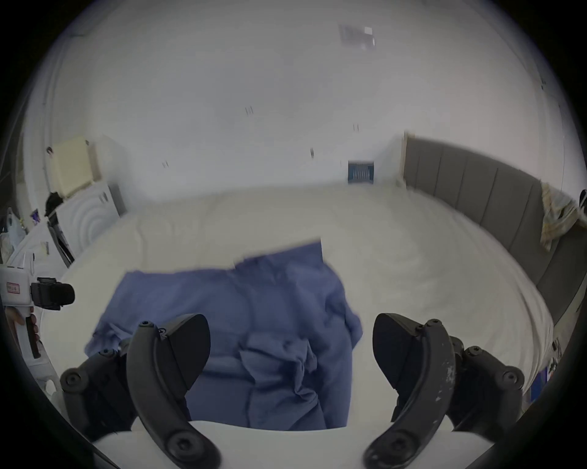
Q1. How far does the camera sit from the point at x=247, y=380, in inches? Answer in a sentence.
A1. The point at x=247, y=380 is at a depth of 7.6 inches.

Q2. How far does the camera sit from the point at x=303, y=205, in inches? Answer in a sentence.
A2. The point at x=303, y=205 is at a depth of 27.2 inches.

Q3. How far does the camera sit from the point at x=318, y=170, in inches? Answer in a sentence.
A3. The point at x=318, y=170 is at a depth of 39.0 inches.

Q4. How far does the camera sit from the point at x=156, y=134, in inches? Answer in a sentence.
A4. The point at x=156, y=134 is at a depth of 31.0 inches.

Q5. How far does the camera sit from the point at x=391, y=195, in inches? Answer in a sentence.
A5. The point at x=391, y=195 is at a depth of 28.5 inches.

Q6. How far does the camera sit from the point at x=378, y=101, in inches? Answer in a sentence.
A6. The point at x=378, y=101 is at a depth of 29.7 inches.

